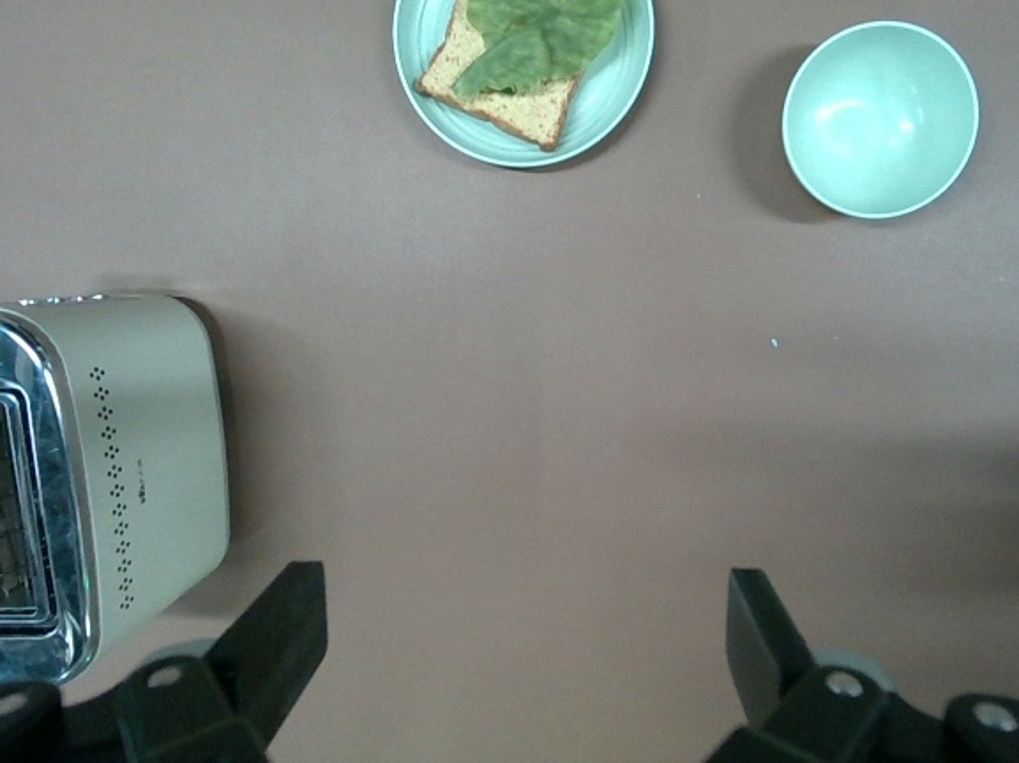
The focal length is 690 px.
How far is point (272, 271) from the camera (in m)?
0.573
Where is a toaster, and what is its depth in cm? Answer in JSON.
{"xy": [112, 419], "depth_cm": 44.8}
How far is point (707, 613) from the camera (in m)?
0.590
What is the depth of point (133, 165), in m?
0.568
